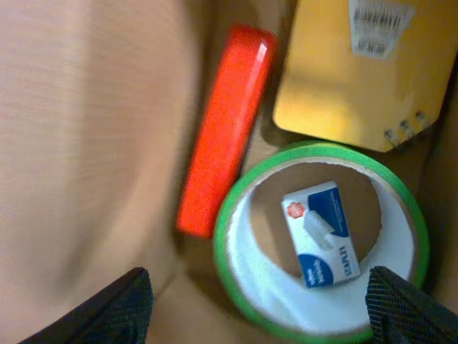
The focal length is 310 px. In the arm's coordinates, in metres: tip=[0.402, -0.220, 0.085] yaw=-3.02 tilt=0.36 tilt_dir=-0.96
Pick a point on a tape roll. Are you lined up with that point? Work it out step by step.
Tape roll: at (312, 315)
Going straight down, the gripper lands at: (284, 217)
Error right in the picture ≈ 0.016 m
Error up in the picture ≈ -0.042 m
Picture right, in the arm's axes = (cos(yaw), sin(yaw)) = (cos(-3.02), sin(-3.02)) = (-0.993, -0.121)
Picture up, in the arm's axes = (-sin(yaw), cos(yaw)) = (0.121, -0.993)
Move = error right × picture right + error up × picture up = 0.016 × (-0.993, -0.121) + (-0.042) × (0.121, -0.993) = (-0.021, 0.040) m
Target = tip + move = (0.402, -0.220) + (-0.021, 0.040) = (0.381, -0.180) m
Distance to move = √((-0.021)² + 0.040²) = 0.045 m
Lined up (within 0.02 m)? 0.045 ≥ 0.02, so no
